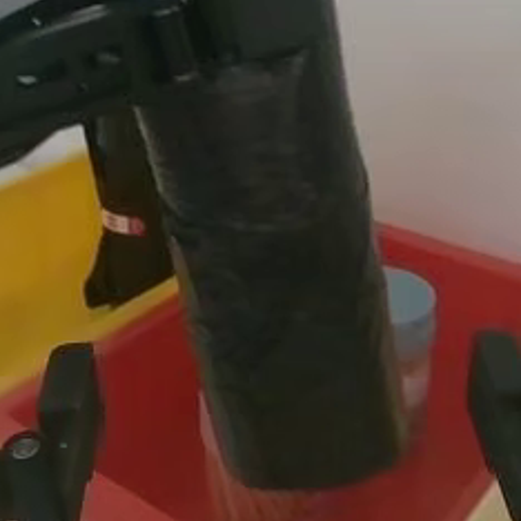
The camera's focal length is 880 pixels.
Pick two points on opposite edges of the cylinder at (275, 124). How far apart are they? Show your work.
Physical span ≈ 4.2 cm
Edges: (151, 149), (347, 110)
Apparent span = √((347 - 151)² + (149 - 110)²) = 200 px
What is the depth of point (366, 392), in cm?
20.0
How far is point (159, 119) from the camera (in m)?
0.178
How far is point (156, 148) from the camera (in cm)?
18.5
